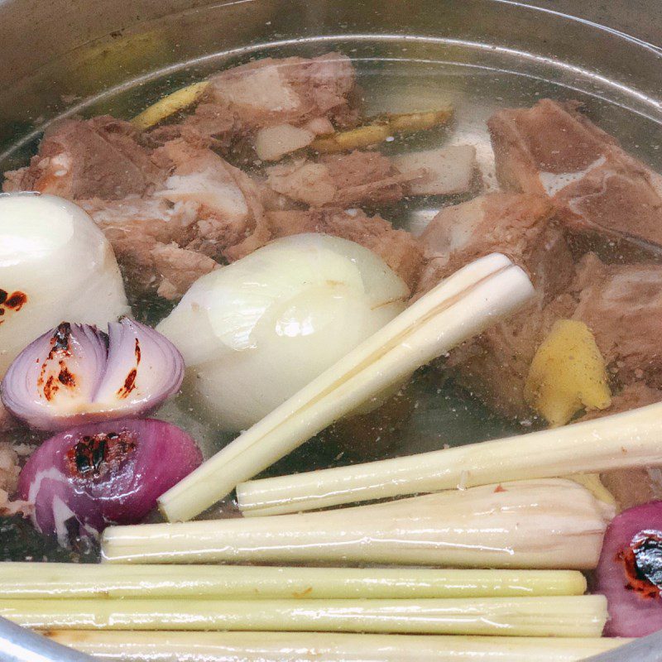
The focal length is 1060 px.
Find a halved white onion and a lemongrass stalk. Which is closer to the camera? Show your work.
Halved white onion: pixel (279, 321), depth: about 36.2 cm
Lemongrass stalk: pixel (395, 533), depth: about 32.1 cm
Comparison: 32.1 < 36.2
Closer to the camera: lemongrass stalk
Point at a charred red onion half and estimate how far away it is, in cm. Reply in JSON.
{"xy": [104, 475], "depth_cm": 32.6}
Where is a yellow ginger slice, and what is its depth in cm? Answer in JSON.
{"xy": [381, 129], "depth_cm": 46.4}
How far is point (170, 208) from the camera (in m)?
0.41
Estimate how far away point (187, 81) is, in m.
0.51
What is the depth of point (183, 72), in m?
0.51
